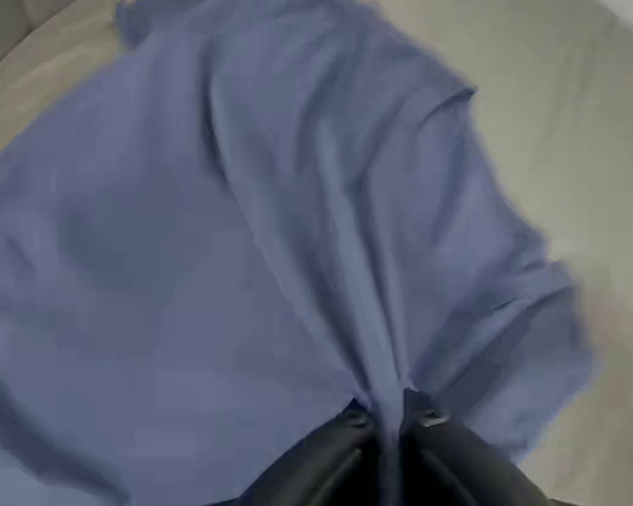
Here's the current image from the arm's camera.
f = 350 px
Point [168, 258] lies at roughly 18.4 centimetres from the camera.
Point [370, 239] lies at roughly 19.2 centimetres from the camera.
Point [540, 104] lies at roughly 26.0 centimetres from the camera.
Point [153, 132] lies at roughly 21.1 centimetres from the camera.
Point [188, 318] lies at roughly 17.4 centimetres from the camera.
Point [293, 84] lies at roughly 23.0 centimetres from the camera.
